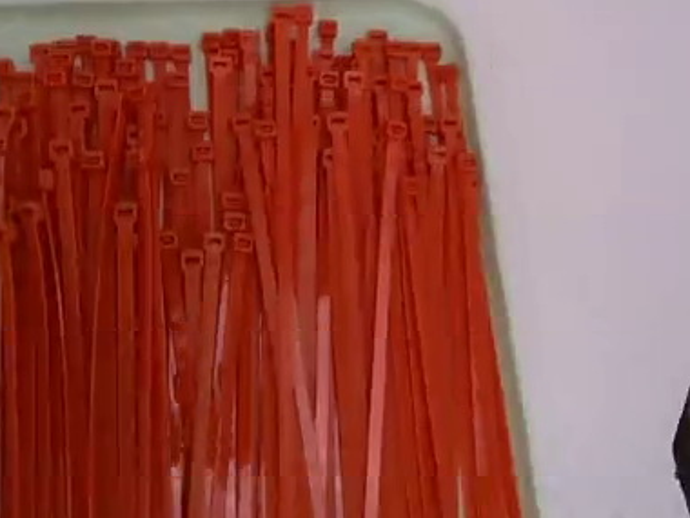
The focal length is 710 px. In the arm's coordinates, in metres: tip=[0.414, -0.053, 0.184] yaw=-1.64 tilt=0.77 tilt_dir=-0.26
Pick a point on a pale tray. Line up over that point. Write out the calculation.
Pale tray: at (124, 15)
Where the gripper would land: (244, 395)
Gap right in the image ≈ -0.059 m
Gap up in the image ≈ 0.160 m
Image right, in the arm's axes = (cos(yaw), sin(yaw)) = (cos(-1.64), sin(-1.64)) = (-0.069, -0.998)
Image up, in the arm's axes = (-sin(yaw), cos(yaw)) = (0.998, -0.069)
Move = gap right × image right + gap up × image up = -0.059 × (-0.069, -0.998) + 0.160 × (0.998, -0.069) = (0.164, 0.048) m
New position = tip + move = (0.414, -0.053) + (0.164, 0.048) = (0.578, -0.005) m
Distance to move = √(0.164² + 0.048²) = 0.171 m
Lined up before the move (within 0.02 m)? 0.171 ≥ 0.02, so no
